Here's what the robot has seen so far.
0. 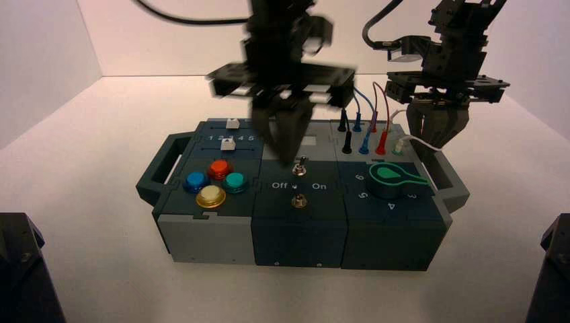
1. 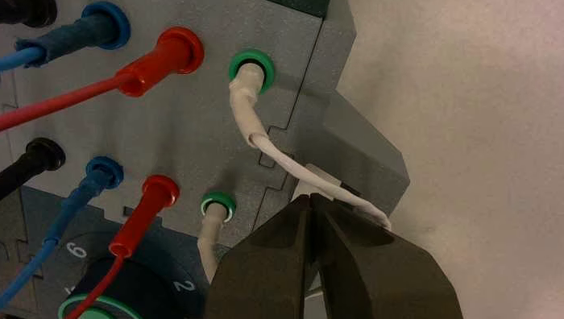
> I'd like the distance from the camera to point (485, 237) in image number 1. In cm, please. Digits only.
19.7
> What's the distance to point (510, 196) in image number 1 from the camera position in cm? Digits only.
18.3
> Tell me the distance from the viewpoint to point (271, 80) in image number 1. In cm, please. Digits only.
10.2
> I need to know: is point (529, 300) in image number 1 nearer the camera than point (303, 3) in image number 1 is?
no
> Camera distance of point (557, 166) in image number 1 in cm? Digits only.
17.1
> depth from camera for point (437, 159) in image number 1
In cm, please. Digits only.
17.9
